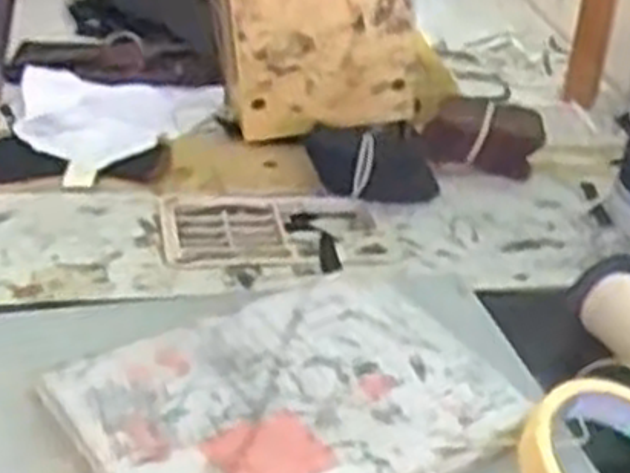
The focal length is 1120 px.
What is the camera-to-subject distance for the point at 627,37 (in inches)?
40.97

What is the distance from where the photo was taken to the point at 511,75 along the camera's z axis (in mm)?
1074

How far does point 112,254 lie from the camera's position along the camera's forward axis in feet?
2.362

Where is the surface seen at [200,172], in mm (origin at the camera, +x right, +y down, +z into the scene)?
(-84, -47, 825)

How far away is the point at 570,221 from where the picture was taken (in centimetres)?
81.7

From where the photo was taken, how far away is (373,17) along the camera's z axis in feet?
2.700

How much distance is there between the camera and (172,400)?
21.95 inches

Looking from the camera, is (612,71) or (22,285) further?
(612,71)

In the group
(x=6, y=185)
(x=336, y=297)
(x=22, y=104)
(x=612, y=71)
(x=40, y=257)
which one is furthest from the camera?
(x=612, y=71)

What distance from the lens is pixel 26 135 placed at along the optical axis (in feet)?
2.829

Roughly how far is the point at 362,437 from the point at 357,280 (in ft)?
0.448

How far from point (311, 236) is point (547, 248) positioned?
6.48 inches

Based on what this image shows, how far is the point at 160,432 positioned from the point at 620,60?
0.673 meters

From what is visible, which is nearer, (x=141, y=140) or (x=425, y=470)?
(x=425, y=470)

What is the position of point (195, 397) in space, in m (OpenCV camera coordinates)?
(-0.058, 0.079, 0.560)

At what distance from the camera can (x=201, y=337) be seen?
60.0 centimetres

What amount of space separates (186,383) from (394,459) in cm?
11.3

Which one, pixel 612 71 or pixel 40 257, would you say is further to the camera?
pixel 612 71

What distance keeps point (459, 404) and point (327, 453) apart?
8.0 centimetres

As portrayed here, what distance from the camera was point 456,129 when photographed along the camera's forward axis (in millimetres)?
870

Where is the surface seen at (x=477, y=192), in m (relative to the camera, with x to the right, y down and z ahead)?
(0.122, -0.033, 0.840)

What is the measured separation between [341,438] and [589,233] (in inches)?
13.30

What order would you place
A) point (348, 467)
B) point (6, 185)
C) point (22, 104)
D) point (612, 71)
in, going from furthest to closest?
point (612, 71) → point (22, 104) → point (6, 185) → point (348, 467)
